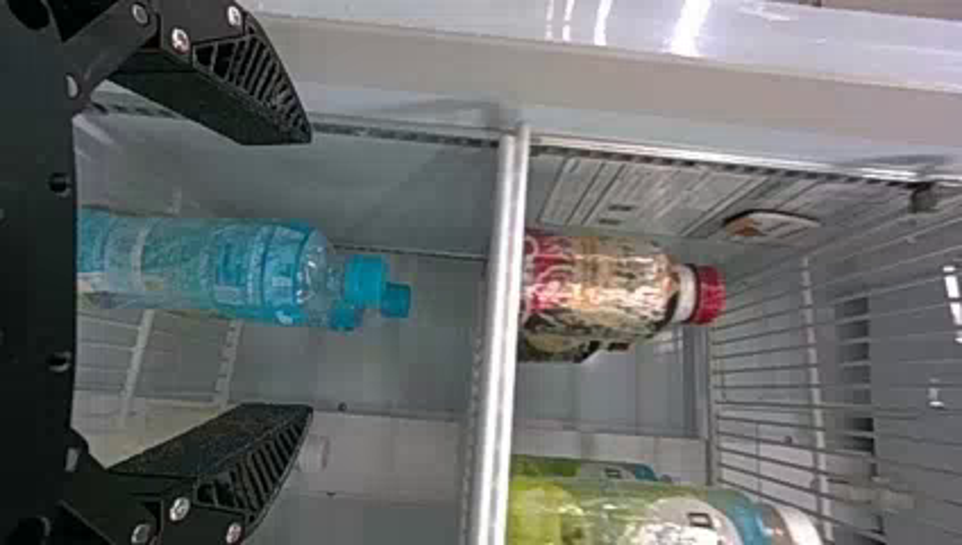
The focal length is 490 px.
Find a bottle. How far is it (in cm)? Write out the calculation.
Position in the image: (259, 271)
Edge pixels: (227, 317), (234, 222)
Span in pixels = √((234 − 227)² + (317 − 222)²) = 95 px
Physical span ≈ 5.9 cm
Distance from the camera = focal length × physical span ÷ span in pixels = 490 × 5.9 ÷ 95 = 30.4 cm
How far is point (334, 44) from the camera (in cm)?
24.2
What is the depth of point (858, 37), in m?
0.241
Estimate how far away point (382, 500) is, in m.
0.538
